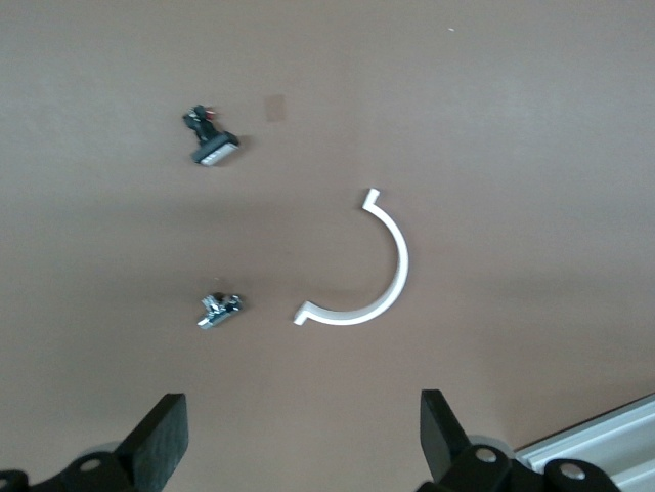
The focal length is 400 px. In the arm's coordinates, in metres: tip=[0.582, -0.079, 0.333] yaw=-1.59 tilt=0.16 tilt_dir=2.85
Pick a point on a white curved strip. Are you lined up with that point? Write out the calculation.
White curved strip: pixel (310, 312)
Going straight down, the gripper lands at: (333, 234)
Gap right in the picture ≈ -0.030 m
Gap up in the picture ≈ -0.097 m
Picture right, in the arm's axes = (cos(yaw), sin(yaw)) = (cos(-1.59), sin(-1.59)) = (-0.019, -1.000)
Picture up, in the arm's axes = (-sin(yaw), cos(yaw)) = (1.000, -0.019)
Move = gap right × picture right + gap up × picture up = -0.030 × (-0.019, -1.000) + (-0.097) × (1.000, -0.019) = (-0.096, 0.032) m
Target = tip + move = (0.582, -0.079) + (-0.096, 0.032) = (0.486, -0.047) m
Length of the move = √((-0.096)² + 0.032²) = 0.101 m
Lined up (within 0.02 m)? 0.101 ≥ 0.02, so no
